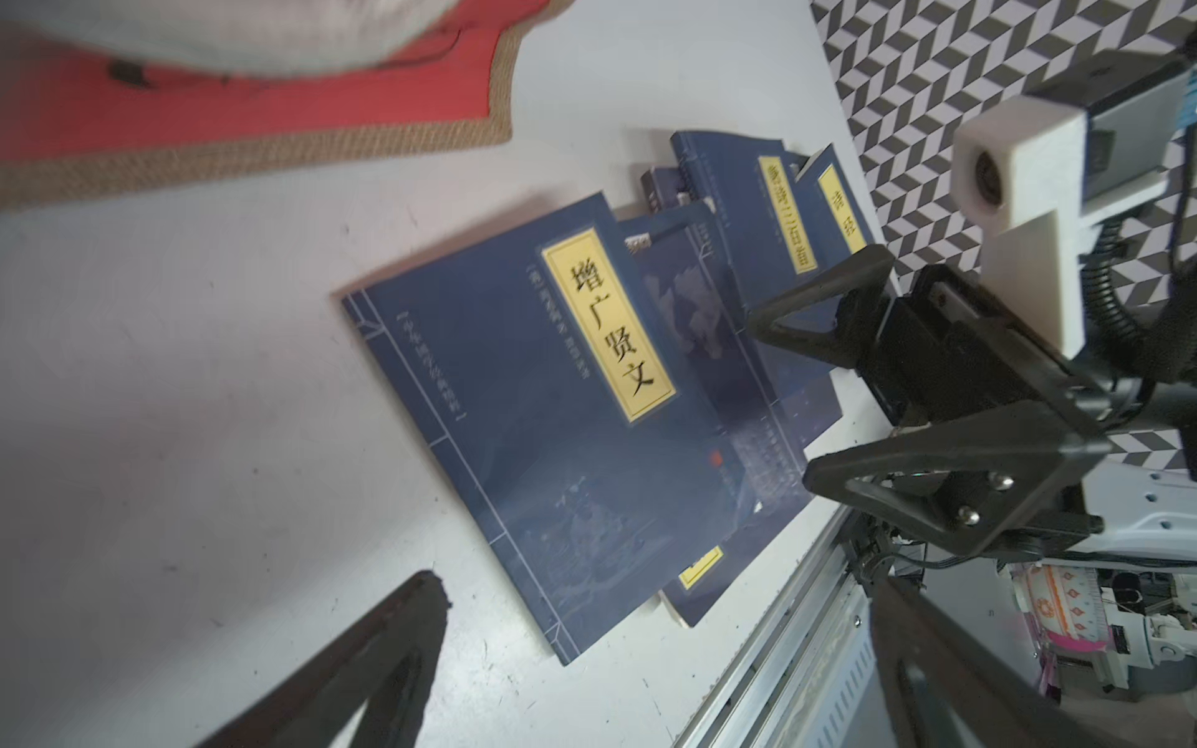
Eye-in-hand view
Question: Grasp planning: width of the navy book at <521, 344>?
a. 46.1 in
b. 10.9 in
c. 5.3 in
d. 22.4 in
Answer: c

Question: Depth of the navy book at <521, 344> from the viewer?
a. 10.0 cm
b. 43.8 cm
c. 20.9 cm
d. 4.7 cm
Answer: c

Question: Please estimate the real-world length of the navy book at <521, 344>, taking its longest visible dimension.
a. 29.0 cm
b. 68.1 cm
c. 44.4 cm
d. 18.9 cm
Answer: d

